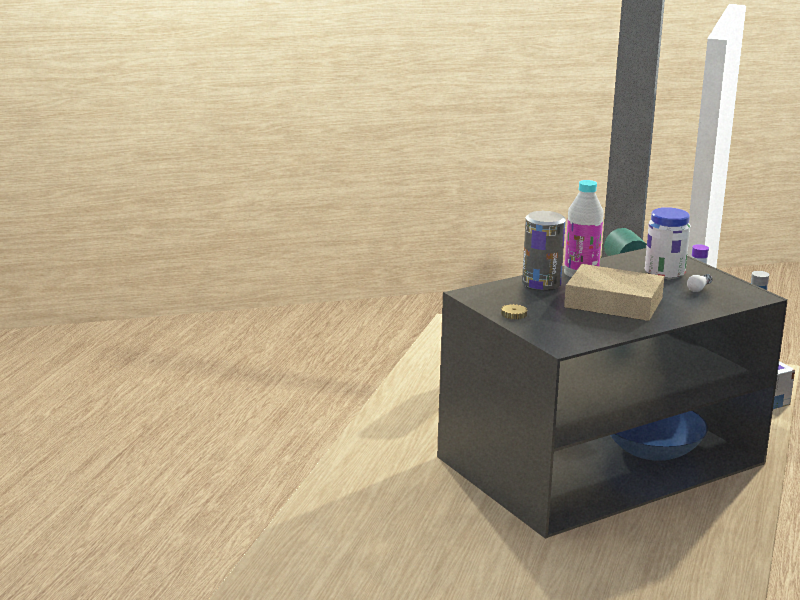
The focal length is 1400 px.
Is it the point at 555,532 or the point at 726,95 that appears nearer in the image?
the point at 555,532

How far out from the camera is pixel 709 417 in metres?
2.525

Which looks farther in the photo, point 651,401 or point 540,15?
point 540,15

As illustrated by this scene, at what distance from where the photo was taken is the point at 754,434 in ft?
7.984

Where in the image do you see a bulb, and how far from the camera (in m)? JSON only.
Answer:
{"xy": [698, 282], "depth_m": 2.321}

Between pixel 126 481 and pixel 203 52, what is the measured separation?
1.492m

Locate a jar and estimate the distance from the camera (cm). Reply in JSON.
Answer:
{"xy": [667, 242], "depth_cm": 236.1}

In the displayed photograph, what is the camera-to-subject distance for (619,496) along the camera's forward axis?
2307 millimetres

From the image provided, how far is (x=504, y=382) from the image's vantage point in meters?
2.207

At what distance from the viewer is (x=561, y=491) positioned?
231.9 centimetres

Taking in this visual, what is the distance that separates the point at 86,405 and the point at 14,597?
992mm

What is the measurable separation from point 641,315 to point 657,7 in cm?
159.5

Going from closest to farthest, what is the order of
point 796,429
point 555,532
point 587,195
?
point 555,532
point 587,195
point 796,429

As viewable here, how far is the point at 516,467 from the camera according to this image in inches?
87.51

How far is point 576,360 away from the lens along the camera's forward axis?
8.003 feet

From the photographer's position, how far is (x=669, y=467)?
2403 millimetres

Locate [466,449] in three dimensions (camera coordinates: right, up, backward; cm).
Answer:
(11.2, -25.1, -234.2)

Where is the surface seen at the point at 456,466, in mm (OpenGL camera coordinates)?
(96, -284, -2380)

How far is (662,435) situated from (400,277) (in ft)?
8.330
